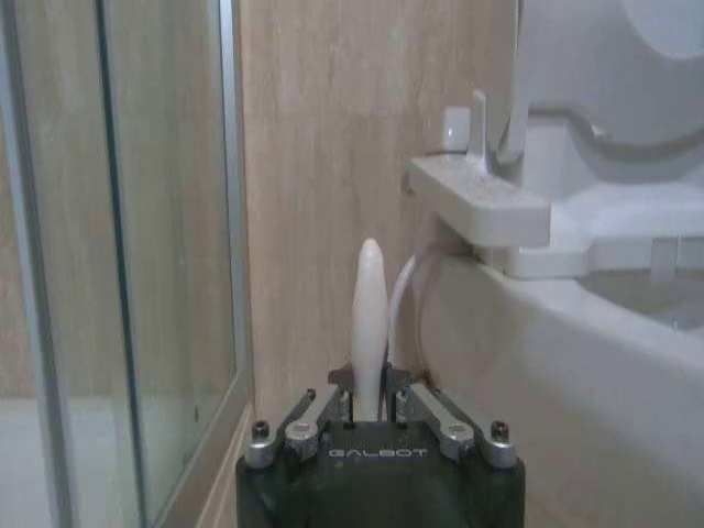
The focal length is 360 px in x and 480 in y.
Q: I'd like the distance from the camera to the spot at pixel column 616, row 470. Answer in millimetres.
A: 258 mm
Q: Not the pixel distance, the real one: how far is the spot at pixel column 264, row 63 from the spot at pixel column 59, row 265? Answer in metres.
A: 0.541 m
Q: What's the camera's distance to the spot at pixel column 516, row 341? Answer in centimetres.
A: 35.7 cm
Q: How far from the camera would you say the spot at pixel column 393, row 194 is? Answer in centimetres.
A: 76.7 cm
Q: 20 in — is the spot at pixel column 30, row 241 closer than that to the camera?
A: Yep
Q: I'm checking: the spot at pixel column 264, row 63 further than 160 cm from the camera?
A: Nope
